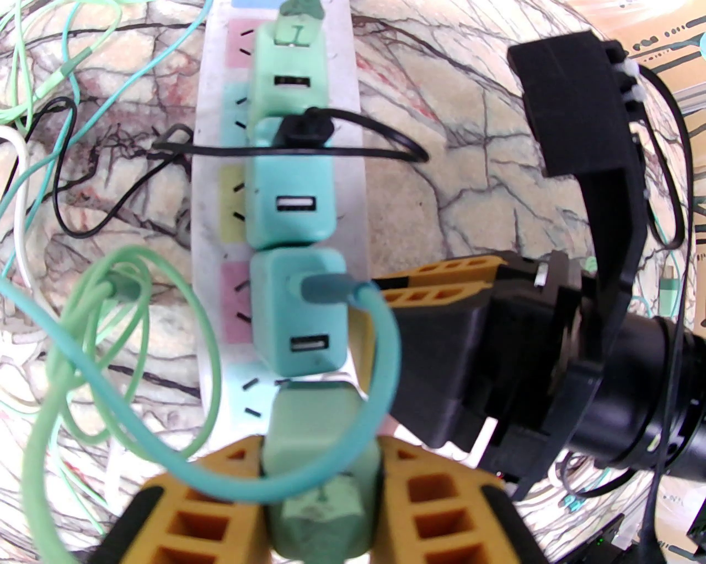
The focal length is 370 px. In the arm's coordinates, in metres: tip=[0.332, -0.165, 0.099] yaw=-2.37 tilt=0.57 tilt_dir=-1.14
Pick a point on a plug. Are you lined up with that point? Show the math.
Plug: pixel (317, 419)
Going straight down, the gripper lands at: (302, 441)
Error right in the picture: about 0.000 m
Error up in the picture: about 0.011 m
Picture right, in the arm's axes = (cos(yaw), sin(yaw)) = (cos(-2.37), sin(-2.37)) = (-0.717, -0.697)
Picture up, in the arm's axes = (-sin(yaw), cos(yaw)) = (0.697, -0.717)
Move = error right * picture right + error up * picture up = 0.000 * (-0.717, -0.697) + 0.011 * (0.697, -0.717) = (0.008, -0.008) m
New position = tip + move = (0.332, -0.165) + (0.008, -0.008) = (0.340, -0.173) m
Length of the move = sqrt(0.008^2 + (-0.008)^2) = 0.011 m
Lined up (within 0.02 m)? 0.011 < 0.02, so yes
